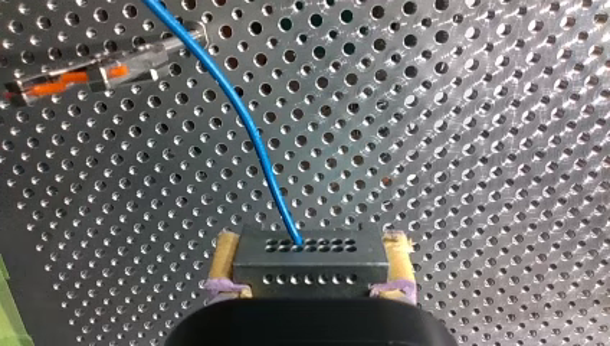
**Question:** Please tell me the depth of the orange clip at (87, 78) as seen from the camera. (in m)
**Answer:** Maybe 0.140 meters.

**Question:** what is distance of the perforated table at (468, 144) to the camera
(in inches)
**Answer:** The perforated table at (468, 144) sits about 12.5 inches away.

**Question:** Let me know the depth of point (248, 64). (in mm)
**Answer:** Approximately 295 millimeters.

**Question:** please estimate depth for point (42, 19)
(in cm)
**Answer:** Its depth is about 28.9 centimeters.

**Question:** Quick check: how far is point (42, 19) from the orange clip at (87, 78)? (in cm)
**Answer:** Best guess: 19.8 centimeters.

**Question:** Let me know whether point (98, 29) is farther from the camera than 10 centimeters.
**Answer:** Yep

